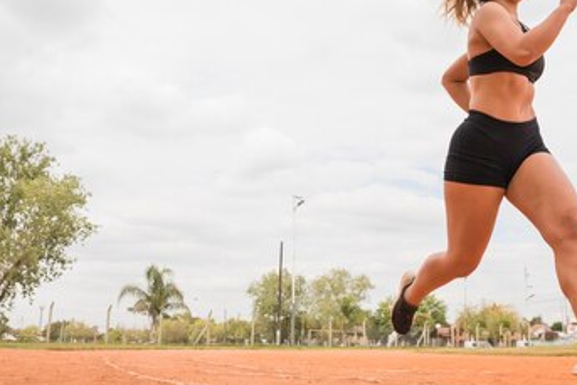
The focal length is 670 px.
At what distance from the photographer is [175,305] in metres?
44.6

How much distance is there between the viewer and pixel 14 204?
41.3 metres

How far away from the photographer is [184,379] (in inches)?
297

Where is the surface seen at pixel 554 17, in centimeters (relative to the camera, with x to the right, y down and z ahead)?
(112, -73, 272)

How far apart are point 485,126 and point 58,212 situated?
1583 inches

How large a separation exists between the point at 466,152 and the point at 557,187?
1.37 ft

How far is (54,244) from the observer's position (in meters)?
41.2

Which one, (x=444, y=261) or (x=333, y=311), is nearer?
(x=444, y=261)

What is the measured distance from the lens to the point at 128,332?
51490 millimetres

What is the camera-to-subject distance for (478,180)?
2.98 metres

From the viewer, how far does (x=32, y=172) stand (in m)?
43.5

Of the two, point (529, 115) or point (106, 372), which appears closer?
point (529, 115)

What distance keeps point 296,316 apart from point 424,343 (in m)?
19.8

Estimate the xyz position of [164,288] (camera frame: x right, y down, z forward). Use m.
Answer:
(-8.09, 6.20, 44.59)

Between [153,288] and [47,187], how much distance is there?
961cm

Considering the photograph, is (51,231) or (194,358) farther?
(51,231)

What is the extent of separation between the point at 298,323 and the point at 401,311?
7398 cm

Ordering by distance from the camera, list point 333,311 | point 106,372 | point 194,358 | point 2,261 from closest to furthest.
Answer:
point 106,372 → point 194,358 → point 2,261 → point 333,311

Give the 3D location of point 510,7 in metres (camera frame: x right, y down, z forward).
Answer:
(1.12, -0.93, 3.28)

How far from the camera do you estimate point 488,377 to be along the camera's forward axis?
9264 millimetres

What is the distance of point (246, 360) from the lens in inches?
586

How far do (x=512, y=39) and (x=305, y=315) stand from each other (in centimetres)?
7665

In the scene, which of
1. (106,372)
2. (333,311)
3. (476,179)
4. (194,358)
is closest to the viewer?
(476,179)
